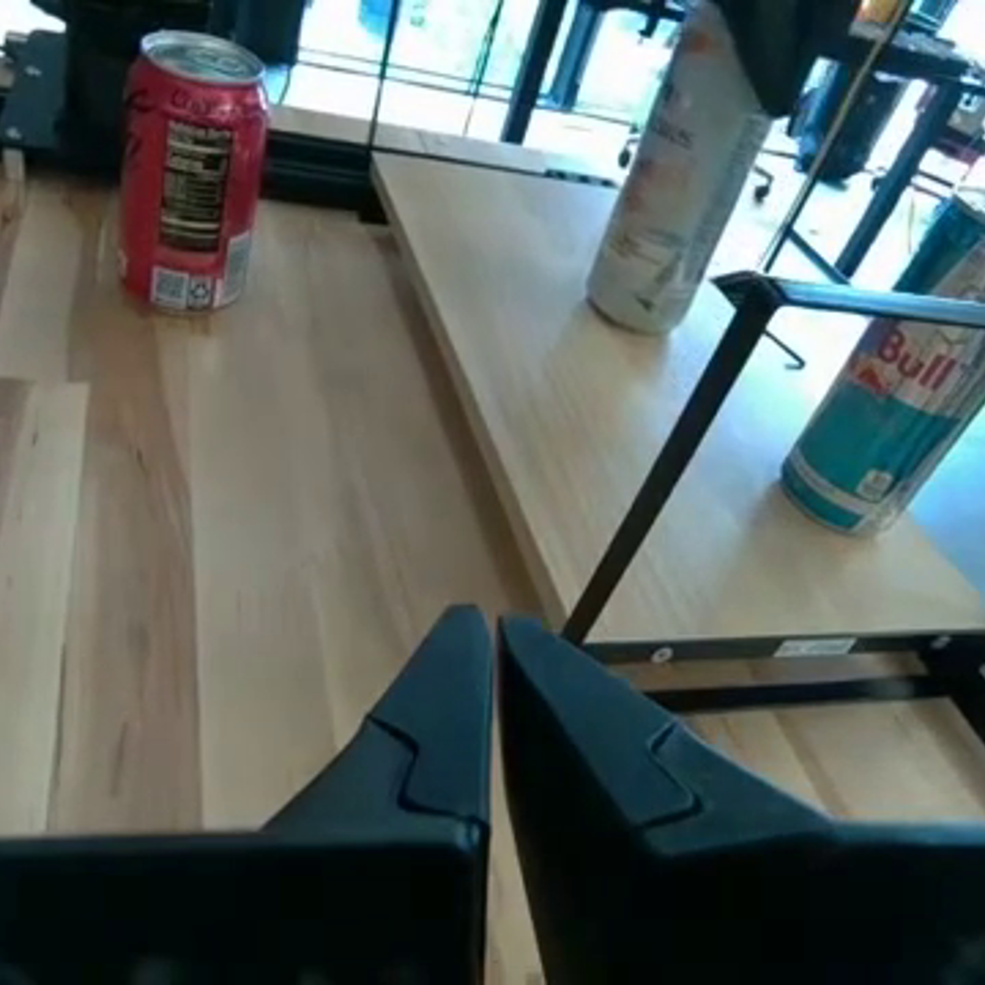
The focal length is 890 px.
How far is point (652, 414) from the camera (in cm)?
41.5
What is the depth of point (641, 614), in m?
0.311
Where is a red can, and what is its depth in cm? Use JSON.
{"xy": [195, 86], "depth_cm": 37.8}
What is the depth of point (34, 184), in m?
0.526
